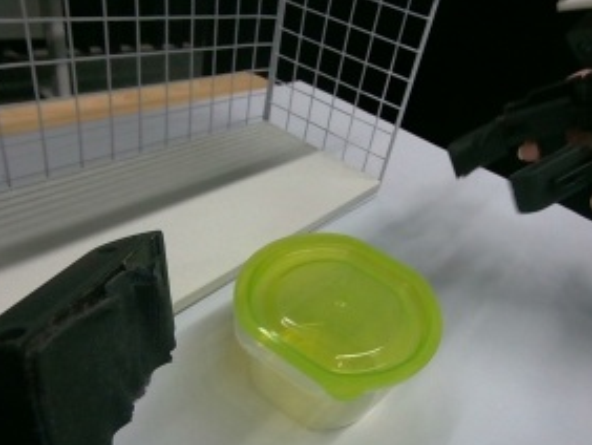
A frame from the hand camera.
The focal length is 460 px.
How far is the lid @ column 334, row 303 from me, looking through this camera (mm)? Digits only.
232
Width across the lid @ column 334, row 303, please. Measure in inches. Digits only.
3.9
